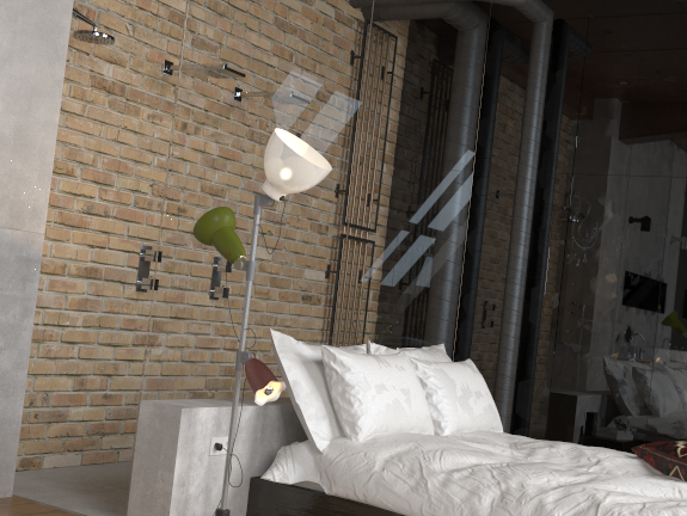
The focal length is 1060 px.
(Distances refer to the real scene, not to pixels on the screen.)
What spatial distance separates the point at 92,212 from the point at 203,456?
5.49 feet

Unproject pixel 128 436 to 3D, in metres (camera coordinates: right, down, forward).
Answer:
(-1.14, 0.95, 5.57)

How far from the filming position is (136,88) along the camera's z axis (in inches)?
214

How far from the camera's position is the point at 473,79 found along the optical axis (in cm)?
644

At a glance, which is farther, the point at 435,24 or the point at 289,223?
the point at 435,24

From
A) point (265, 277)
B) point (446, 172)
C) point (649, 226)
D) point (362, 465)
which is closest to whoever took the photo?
point (362, 465)

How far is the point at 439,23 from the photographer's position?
5.99m

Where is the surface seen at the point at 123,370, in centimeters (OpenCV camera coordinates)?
(-115, 59, 550)

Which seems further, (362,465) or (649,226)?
(649,226)

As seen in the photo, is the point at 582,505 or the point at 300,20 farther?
the point at 300,20

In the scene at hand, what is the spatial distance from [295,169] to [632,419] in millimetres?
3813

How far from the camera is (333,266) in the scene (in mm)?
5211

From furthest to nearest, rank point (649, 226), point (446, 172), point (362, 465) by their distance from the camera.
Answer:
1. point (649, 226)
2. point (446, 172)
3. point (362, 465)

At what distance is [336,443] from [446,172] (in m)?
2.39

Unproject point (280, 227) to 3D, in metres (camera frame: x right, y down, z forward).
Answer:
(-0.29, -0.14, 4.79)

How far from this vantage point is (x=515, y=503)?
12.5 ft

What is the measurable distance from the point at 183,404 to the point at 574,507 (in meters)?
1.50

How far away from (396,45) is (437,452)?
2327 millimetres

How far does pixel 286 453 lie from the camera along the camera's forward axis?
4.30 meters

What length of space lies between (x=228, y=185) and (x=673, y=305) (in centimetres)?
348

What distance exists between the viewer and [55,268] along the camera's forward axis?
5036mm

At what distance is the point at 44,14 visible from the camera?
4319 mm

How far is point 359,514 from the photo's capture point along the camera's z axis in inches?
161
